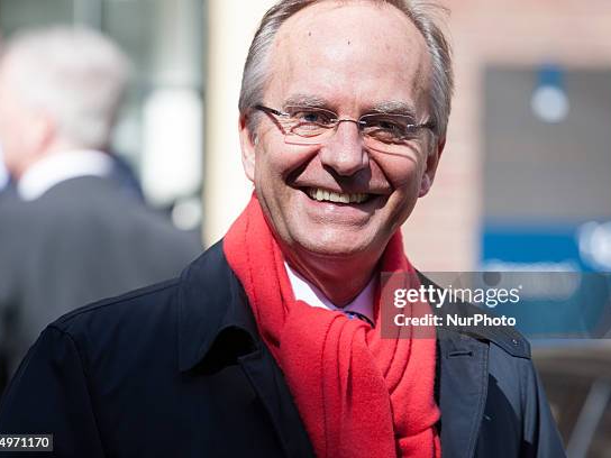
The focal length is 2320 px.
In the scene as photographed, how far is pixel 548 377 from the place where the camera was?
6.97 m

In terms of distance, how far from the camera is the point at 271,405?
11.7 ft

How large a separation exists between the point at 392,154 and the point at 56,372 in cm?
65

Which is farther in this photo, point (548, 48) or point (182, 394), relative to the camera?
point (548, 48)

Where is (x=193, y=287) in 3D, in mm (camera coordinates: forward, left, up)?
(3790, 183, -96)

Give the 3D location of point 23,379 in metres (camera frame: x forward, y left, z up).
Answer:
(3.57, 0.44, -0.23)

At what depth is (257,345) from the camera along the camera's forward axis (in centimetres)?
366

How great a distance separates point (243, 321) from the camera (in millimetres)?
3675

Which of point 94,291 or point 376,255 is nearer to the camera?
point 376,255

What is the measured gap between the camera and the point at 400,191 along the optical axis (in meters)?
3.75

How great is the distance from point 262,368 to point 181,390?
13cm

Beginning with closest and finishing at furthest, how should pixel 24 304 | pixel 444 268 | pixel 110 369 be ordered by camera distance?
pixel 110 369 < pixel 24 304 < pixel 444 268

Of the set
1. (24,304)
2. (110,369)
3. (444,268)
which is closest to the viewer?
(110,369)

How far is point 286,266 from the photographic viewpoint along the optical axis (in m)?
3.86

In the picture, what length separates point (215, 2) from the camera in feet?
38.7

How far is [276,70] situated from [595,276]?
3.08 feet

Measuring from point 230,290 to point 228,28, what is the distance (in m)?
7.87

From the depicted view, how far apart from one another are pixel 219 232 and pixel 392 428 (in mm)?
7198

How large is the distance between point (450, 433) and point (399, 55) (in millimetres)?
626

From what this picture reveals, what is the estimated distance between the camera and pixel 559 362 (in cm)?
706

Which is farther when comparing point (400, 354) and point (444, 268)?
point (444, 268)

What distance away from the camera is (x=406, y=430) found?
3.73m

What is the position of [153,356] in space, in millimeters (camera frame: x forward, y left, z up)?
(3619, 238, -199)
